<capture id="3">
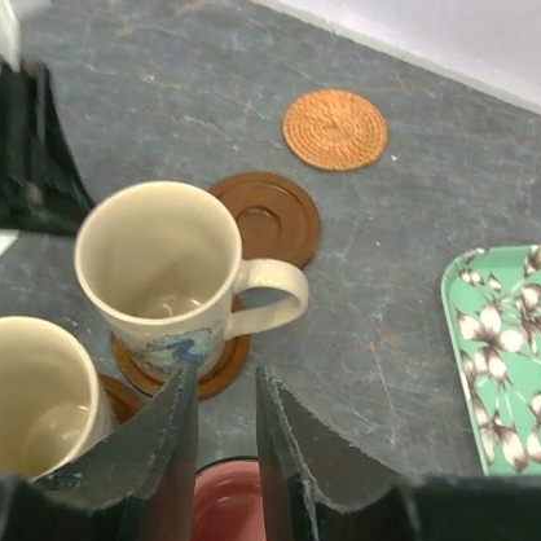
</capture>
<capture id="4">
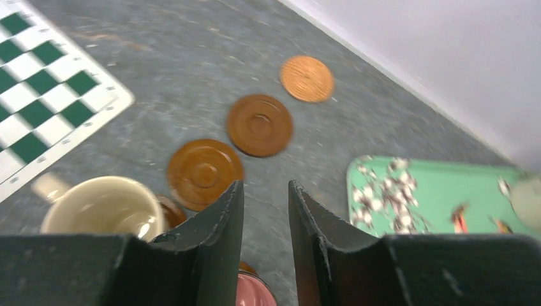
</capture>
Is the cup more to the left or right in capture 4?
left

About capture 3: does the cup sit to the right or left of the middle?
left

